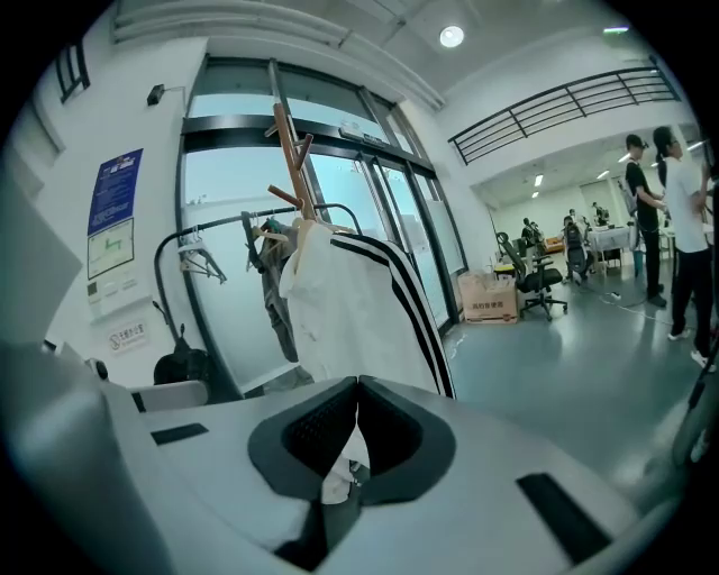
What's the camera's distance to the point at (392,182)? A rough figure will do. around 192 cm
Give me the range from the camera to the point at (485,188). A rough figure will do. around 300 cm
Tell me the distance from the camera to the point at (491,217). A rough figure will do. around 317 cm
